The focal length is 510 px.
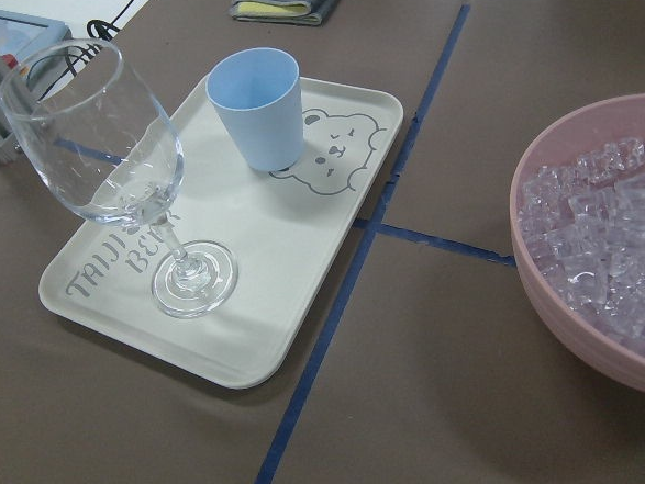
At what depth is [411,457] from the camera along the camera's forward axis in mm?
317

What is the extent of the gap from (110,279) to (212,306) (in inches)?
3.82

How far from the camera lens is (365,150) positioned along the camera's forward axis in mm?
469

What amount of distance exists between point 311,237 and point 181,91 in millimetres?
254

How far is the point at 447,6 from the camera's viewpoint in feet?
1.90

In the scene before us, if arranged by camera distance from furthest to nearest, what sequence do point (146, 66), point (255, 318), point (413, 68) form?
point (146, 66) > point (413, 68) > point (255, 318)

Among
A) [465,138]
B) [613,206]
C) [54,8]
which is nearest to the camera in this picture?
[613,206]

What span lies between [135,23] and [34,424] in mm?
497

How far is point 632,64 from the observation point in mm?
488

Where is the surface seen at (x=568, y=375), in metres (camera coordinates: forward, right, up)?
(0.331, 0.161, -0.088)

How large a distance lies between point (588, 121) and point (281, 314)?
0.25 meters

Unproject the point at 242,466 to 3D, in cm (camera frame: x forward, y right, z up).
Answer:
(32.8, -5.2, -14.5)

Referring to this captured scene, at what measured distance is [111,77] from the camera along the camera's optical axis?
0.884 feet

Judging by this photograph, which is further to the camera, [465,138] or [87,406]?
[465,138]

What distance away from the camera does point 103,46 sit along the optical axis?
270mm

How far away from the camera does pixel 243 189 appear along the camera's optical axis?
18.24 inches

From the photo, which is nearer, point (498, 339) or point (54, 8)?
point (498, 339)

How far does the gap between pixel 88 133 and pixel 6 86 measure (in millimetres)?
47

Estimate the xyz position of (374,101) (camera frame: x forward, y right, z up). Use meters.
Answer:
(0.499, 0.050, 0.137)

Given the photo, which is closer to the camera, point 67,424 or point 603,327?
point 603,327

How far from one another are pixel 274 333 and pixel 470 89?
1.004 ft

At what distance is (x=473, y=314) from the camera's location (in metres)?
0.36

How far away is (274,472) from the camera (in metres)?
0.32
